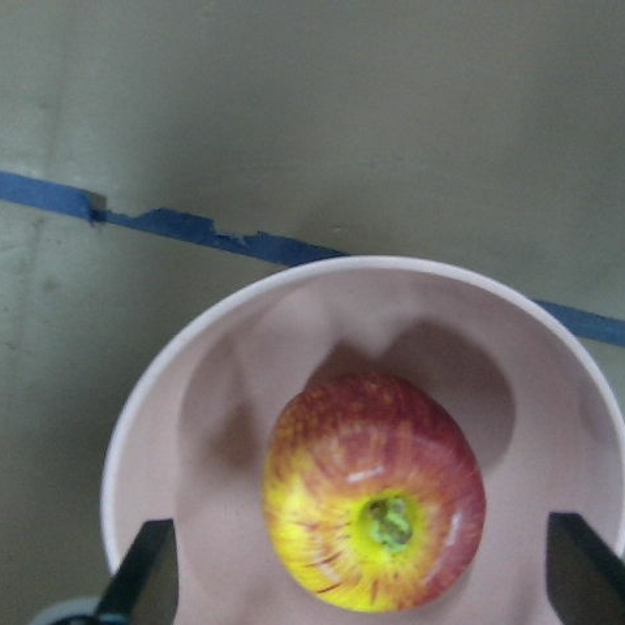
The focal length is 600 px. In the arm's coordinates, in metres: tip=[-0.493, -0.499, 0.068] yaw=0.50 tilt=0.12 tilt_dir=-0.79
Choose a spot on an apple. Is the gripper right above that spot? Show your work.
Apple: at (374, 509)
Going straight down, the gripper lands at: (351, 507)
Error right in the image ≈ 0.007 m
Error up in the image ≈ -0.002 m
Image right, in the arm's axes = (cos(yaw), sin(yaw)) = (cos(0.50), sin(0.50)) = (0.878, 0.479)
Image up, in the arm's axes = (-sin(yaw), cos(yaw)) = (-0.479, 0.878)
Move = error right * image right + error up * image up = 0.007 * (0.878, 0.479) + (-0.002) * (-0.479, 0.878) = (0.007, 0.002) m
Target = tip + move = (-0.493, -0.499) + (0.007, 0.002) = (-0.486, -0.497) m
Distance to move = sqrt(0.007^2 + 0.002^2) = 0.007 m
Lined up (within 0.02 m)? 0.007 < 0.02, so yes
